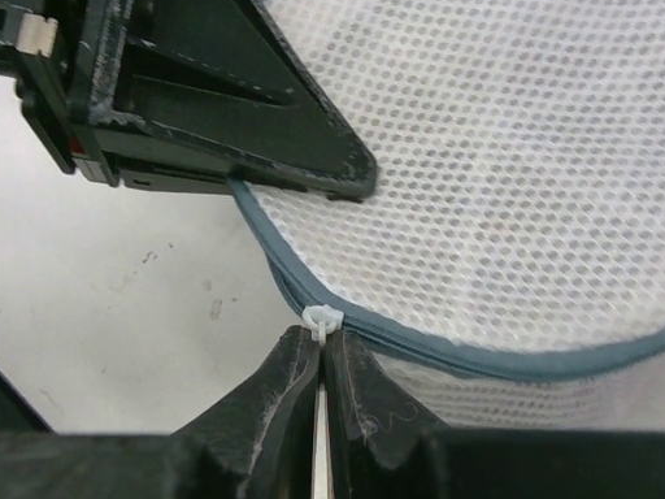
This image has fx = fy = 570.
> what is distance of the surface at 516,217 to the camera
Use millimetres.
157 mm
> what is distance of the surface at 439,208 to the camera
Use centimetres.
16.2 cm
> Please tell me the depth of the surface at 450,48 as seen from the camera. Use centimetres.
18.0 cm
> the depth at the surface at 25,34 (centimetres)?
12.4 cm
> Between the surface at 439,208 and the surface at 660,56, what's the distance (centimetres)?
7.8 cm
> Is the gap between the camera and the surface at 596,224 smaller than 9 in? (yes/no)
yes
